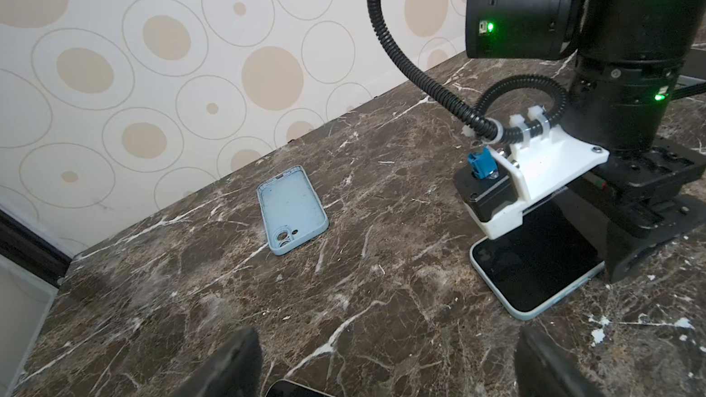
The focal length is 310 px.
Question: How far must I push the gripper forward so the fingertips line up with the grey-blue phone-sized slab?
Answer: Estimated 28.4 cm.

Question: left or right of the jaws: the grey-blue phone-sized slab
Answer: I'd say left.

